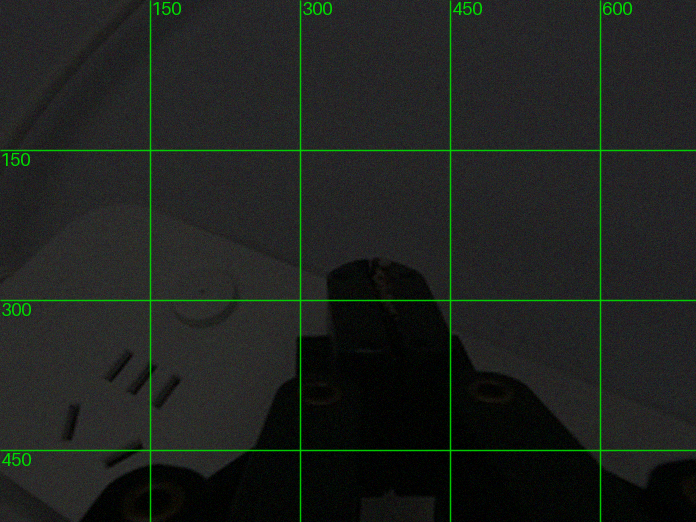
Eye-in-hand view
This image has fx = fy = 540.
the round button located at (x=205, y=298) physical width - 0.014 metres
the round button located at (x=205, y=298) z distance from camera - 0.118 metres
